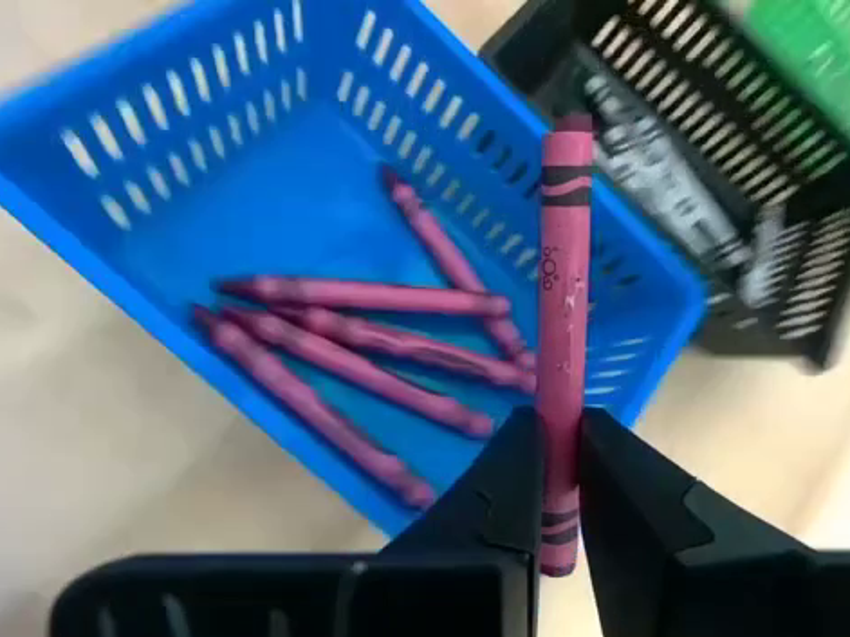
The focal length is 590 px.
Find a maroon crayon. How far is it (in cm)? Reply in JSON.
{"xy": [351, 295], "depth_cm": 18.3}
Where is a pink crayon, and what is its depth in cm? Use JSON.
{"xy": [269, 327], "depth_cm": 17.3}
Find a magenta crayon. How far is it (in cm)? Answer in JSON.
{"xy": [253, 358], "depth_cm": 16.9}
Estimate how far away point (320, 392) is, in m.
0.181
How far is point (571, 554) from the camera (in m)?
0.104
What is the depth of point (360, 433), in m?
0.178
